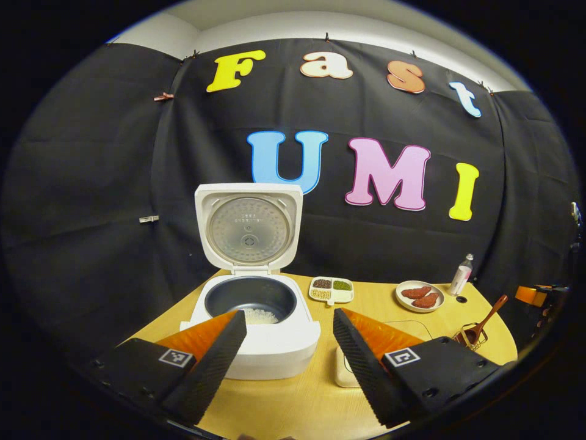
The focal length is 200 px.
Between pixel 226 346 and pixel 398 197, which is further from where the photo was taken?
pixel 398 197

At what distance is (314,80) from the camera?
64.0cm

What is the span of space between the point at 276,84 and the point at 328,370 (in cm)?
112.6

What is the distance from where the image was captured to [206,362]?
0.208 feet

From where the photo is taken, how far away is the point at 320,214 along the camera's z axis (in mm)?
766

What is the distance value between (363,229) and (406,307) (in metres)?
0.378

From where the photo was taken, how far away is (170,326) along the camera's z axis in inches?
15.25

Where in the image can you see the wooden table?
(309, 403)

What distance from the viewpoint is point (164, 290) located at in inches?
32.40

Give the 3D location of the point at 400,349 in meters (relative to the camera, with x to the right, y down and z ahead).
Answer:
(0.059, 0.077, 0.070)

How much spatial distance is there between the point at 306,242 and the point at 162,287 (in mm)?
810

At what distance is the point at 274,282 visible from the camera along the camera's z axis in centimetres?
45.9

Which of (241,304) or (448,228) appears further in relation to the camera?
(448,228)

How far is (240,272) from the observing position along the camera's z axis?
477 mm

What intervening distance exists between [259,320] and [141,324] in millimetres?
799

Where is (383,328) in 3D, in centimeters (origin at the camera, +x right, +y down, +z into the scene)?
(6.0, 7.9, 9.9)

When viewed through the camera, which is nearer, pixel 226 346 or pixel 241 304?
pixel 226 346

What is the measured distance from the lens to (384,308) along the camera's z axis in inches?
21.26
